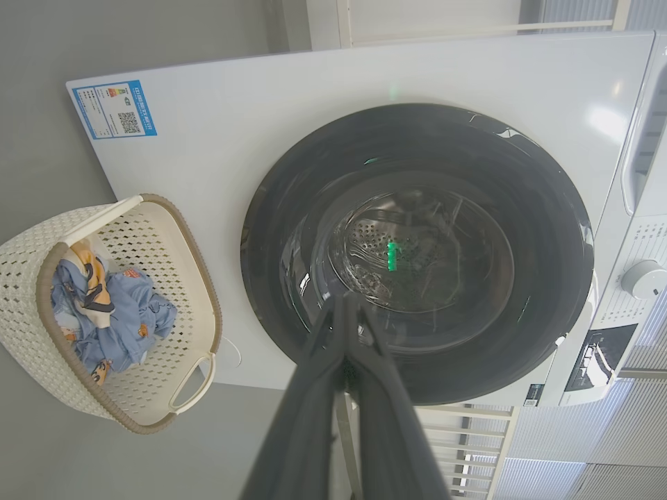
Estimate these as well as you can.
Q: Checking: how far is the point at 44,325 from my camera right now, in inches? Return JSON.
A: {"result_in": 12.8}
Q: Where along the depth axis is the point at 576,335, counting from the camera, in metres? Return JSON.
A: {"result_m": 0.499}
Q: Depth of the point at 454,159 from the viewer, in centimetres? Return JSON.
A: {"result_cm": 37.7}
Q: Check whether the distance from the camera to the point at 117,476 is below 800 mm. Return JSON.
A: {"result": true}
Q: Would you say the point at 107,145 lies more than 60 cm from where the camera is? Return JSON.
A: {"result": false}
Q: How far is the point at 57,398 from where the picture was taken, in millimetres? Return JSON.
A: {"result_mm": 459}
